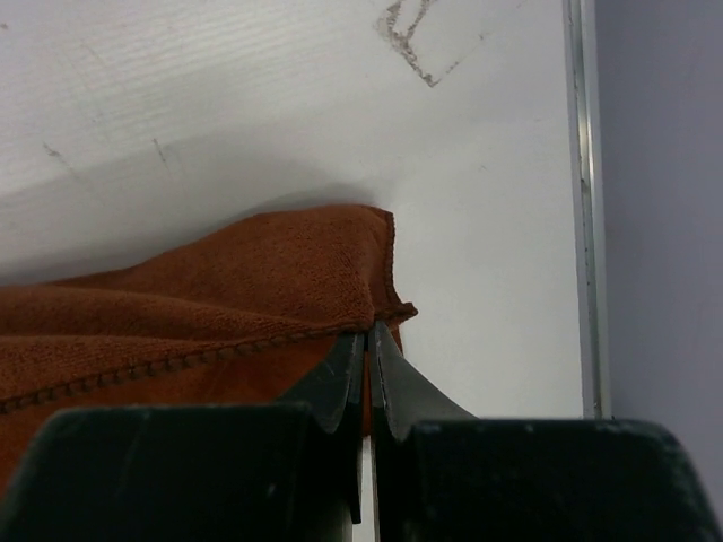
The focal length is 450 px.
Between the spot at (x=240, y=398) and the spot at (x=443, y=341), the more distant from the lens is the spot at (x=443, y=341).
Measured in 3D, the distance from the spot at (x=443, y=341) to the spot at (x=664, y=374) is 8.0 inches.
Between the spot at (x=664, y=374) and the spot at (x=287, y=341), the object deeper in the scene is the spot at (x=664, y=374).
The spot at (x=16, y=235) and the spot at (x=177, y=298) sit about 3.3 inches from each other.
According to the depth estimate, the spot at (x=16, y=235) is 7.8 inches from the camera.
